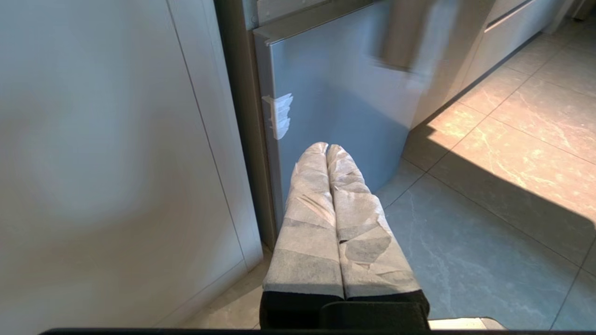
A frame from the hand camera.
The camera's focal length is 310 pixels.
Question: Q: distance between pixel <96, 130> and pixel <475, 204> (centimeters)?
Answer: 127.0 cm

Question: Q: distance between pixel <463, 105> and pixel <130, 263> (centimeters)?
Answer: 168.1 cm

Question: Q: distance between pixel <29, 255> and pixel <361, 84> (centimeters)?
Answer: 66.0 cm

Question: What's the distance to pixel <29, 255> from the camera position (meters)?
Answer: 0.439 m

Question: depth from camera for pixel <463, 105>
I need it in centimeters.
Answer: 163.3 cm

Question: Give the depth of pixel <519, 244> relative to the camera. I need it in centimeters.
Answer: 107.6 cm

